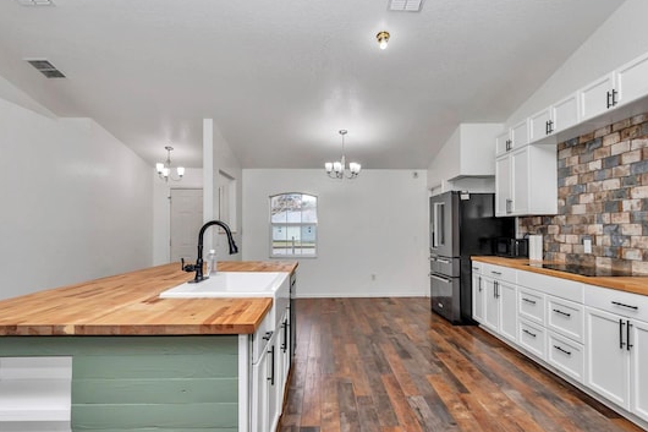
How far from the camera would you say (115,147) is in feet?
19.0

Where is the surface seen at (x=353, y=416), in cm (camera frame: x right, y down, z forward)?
(20, 130, 238)

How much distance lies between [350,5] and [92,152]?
13.8 feet

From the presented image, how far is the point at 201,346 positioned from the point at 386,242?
18.8 feet

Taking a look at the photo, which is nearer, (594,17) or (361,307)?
(594,17)

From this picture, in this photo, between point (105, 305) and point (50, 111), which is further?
point (50, 111)

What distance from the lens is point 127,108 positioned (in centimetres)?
474

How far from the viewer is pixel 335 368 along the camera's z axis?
3.23m

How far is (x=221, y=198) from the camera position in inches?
229

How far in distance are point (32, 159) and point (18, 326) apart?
12.7 feet

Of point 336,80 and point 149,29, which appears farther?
point 336,80

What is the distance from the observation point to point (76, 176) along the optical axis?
4954mm

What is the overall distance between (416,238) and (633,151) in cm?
409

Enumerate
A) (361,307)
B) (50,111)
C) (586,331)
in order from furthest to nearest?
(361,307)
(50,111)
(586,331)

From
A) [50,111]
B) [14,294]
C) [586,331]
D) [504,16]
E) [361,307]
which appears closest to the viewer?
[586,331]

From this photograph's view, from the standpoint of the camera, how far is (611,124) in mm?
3111

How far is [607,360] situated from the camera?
2398mm

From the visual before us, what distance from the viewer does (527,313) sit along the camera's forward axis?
11.0ft

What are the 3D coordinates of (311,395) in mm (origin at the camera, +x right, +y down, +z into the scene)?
(-93, 1319, 2688)

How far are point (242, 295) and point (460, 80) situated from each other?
346 centimetres

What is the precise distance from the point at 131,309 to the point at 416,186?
19.6 feet

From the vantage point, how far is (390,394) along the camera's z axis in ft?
8.85

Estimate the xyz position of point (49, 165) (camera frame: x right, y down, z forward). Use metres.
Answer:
(-3.28, -0.60, 4.49)
